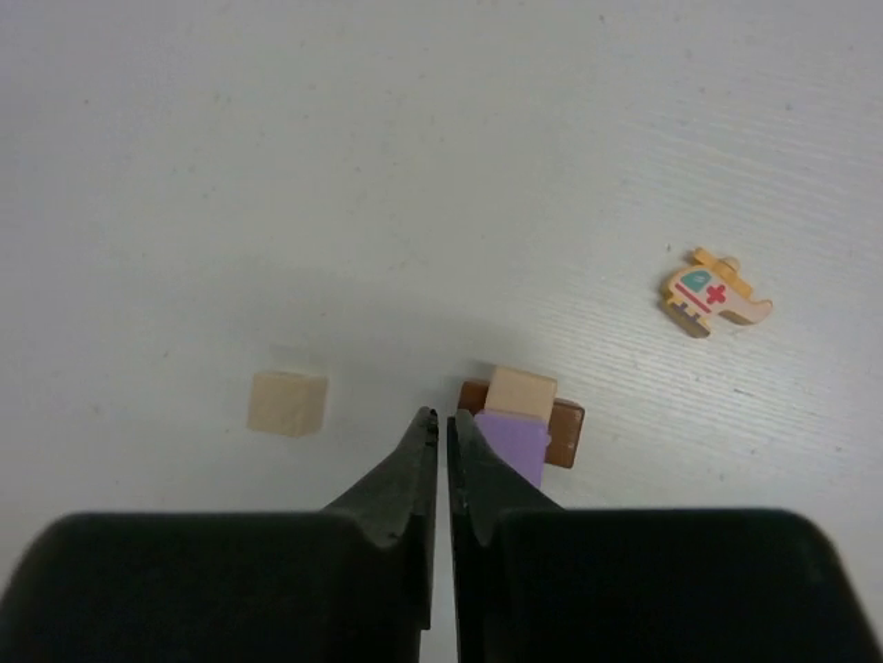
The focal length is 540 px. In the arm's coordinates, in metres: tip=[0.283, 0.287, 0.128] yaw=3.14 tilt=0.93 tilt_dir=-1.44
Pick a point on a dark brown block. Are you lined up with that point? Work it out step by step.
Dark brown block: pixel (566, 424)
Going straight down, the gripper lands at: (483, 400)
Error right in the picture ≈ 0.038 m
Error up in the picture ≈ -0.011 m
Picture right, in the arm's axes = (cos(yaw), sin(yaw)) = (cos(3.14), sin(3.14)) = (-1.000, 0.002)
Picture up, in the arm's axes = (-sin(yaw), cos(yaw)) = (-0.002, -1.000)
Move = error right · picture right + error up · picture up = 0.038 · (-1.000, 0.002) + (-0.011) · (-0.002, -1.000) = (-0.038, 0.011) m
Goal = tip + move = (0.283, 0.287) + (-0.038, 0.011) = (0.245, 0.298) m
Distance to move = √((-0.038)² + 0.011²) = 0.040 m
Lined up (within 0.02 m)? 0.040 ≥ 0.02, so no
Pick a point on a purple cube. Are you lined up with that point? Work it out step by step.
Purple cube: pixel (516, 438)
Going straight down, the gripper lands at: (483, 400)
Error right in the picture ≈ 0.017 m
Error up in the picture ≈ -0.014 m
Picture right, in the arm's axes = (cos(yaw), sin(yaw)) = (cos(3.14), sin(3.14)) = (-1.000, 0.002)
Picture up, in the arm's axes = (-sin(yaw), cos(yaw)) = (-0.002, -1.000)
Move = error right · picture right + error up · picture up = 0.017 · (-1.000, 0.002) + (-0.014) · (-0.002, -1.000) = (-0.017, 0.014) m
Goal = tip + move = (0.283, 0.287) + (-0.017, 0.014) = (0.266, 0.301) m
Distance to move = √((-0.017)² + 0.014²) = 0.022 m
Lined up (within 0.02 m)? 0.022 ≥ 0.02, so no
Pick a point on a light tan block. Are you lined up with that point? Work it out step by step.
Light tan block: pixel (286, 406)
Going straight down, the gripper lands at: (483, 400)
Error right in the picture ≈ -0.100 m
Error up in the picture ≈ -0.002 m
Picture right, in the arm's axes = (cos(yaw), sin(yaw)) = (cos(3.14), sin(3.14)) = (-1.000, 0.002)
Picture up, in the arm's axes = (-sin(yaw), cos(yaw)) = (-0.002, -1.000)
Move = error right · picture right + error up · picture up = -0.100 · (-1.000, 0.002) + (-0.002) · (-0.002, -1.000) = (0.100, 0.002) m
Goal = tip + move = (0.283, 0.287) + (0.100, 0.002) = (0.383, 0.289) m
Distance to move = √(0.100² + 0.002²) = 0.100 m
Lined up (within 0.02 m)? 0.100 ≥ 0.02, so no
